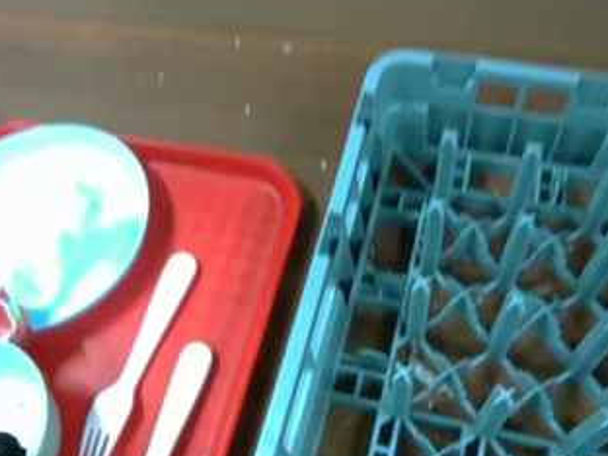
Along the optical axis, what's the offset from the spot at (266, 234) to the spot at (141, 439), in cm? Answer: -7.0
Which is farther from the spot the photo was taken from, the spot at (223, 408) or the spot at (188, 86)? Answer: spot at (188, 86)
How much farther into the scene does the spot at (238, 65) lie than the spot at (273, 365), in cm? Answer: 15.3
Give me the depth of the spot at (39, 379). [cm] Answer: 39.3
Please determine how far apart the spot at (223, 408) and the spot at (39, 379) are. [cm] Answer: 11.4
